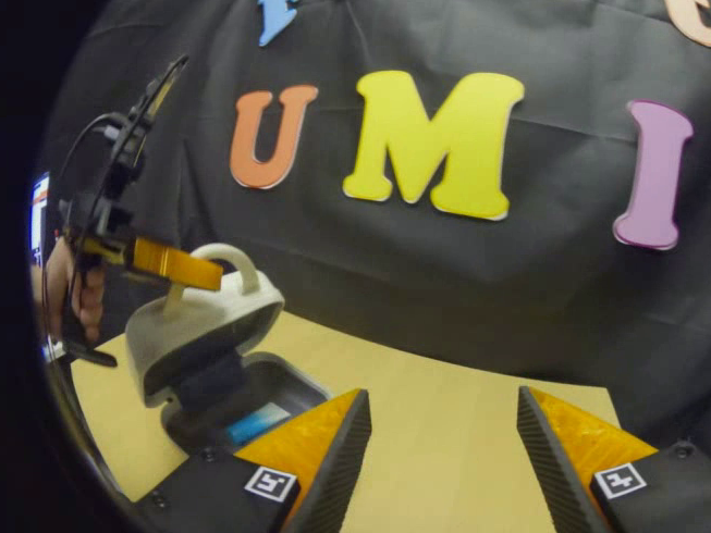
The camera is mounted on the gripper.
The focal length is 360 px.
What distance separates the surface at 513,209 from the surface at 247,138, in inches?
around 30.5 in
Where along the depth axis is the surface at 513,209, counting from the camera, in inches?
around 22.6 in
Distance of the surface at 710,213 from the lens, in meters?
around 0.392 m
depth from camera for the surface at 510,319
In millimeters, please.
around 631 mm
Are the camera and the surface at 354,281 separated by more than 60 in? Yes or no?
no
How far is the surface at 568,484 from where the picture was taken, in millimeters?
around 65 mm
